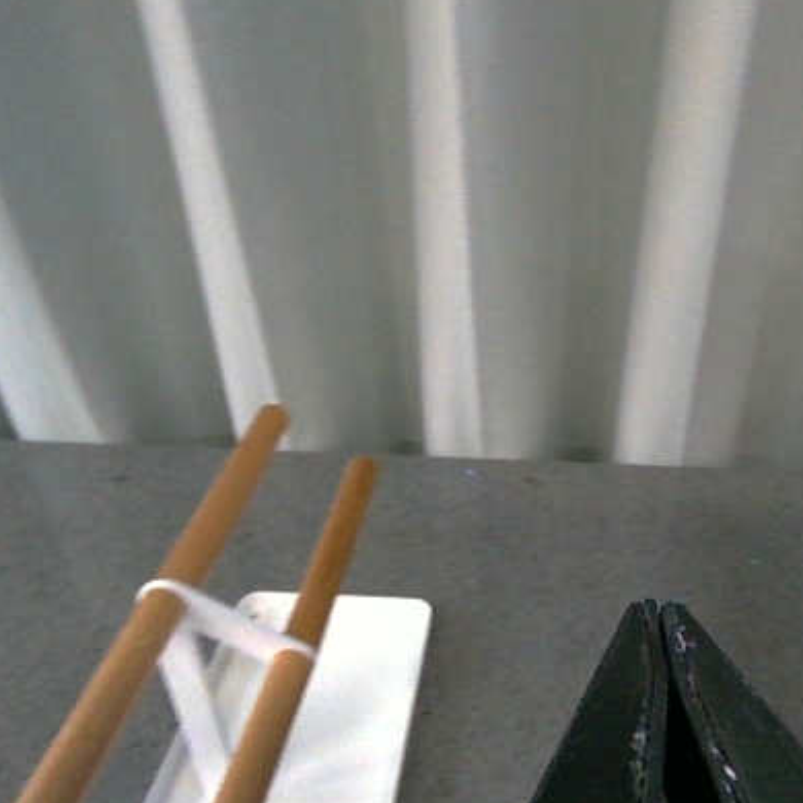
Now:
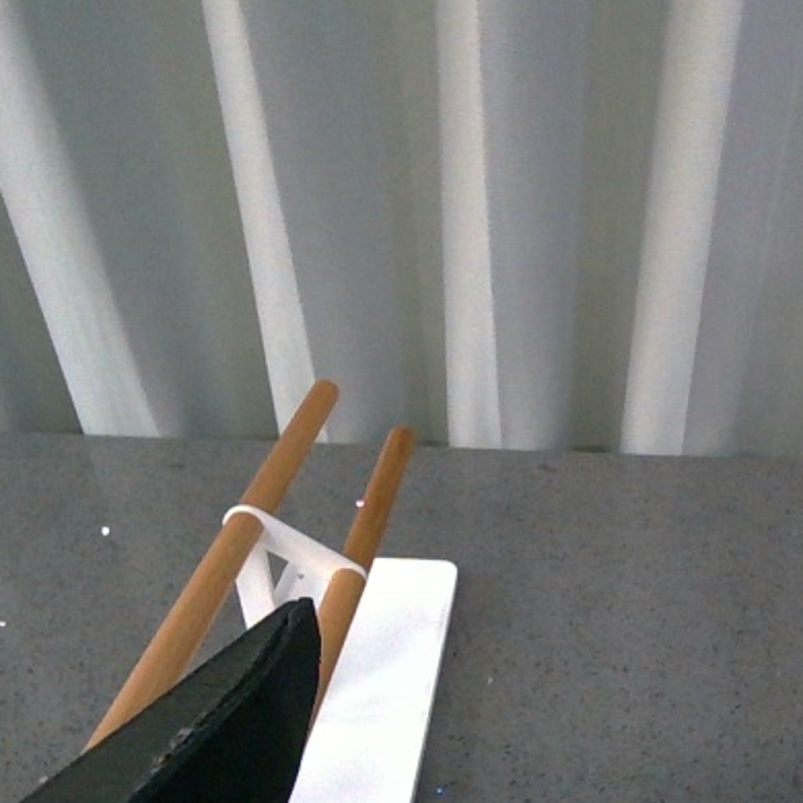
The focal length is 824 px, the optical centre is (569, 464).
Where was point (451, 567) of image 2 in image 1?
[424, 605]
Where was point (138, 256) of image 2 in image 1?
[69, 244]
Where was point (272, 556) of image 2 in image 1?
[200, 636]
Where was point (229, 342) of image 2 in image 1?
[179, 339]
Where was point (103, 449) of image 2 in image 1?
[36, 459]
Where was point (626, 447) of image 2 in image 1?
[621, 453]
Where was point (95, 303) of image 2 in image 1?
[21, 298]
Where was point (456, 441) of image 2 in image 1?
[432, 449]
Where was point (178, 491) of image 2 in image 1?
[120, 509]
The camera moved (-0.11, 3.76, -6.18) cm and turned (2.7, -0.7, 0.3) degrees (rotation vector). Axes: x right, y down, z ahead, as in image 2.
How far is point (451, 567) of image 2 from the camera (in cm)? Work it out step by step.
Match in image 1: (424, 605)
Lens distortion: small
Without the rotation = (424, 605) rotated by (-2.7, 0.7, -0.3) degrees = (434, 646)
Shift in y = 646 − 567 = 79 px
Pixels from centre = 646 − 464 = 182 px
Depth = (focal length × move down − pixels from centre × move ahead) / shift = (824 × 3.76 − 182 × (-6.18)) / 79 = (3098.24 − (-1124.76)) / 79 = 4223 / 79 = 53.5 cm
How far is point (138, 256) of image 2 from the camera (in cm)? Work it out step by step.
Match in image 1: (69, 244)
Lens distortion: small
Without the rotation = (69, 244) rotated by (-2.7, 0.7, -0.3) degrees = (87, 289)
Shift in x = 87 − 138 = -51 px
Pixels from centre = 87 − 569 = -482 px
Depth = (focal length × move right − pixels from centre × move ahead) / shift = (824 × (-0.11) − (-482) × (-6.18)) / (-51) = (-90.64 − 2978.76) / (-51) = -3069.4 / (-51) = 60.2 cm
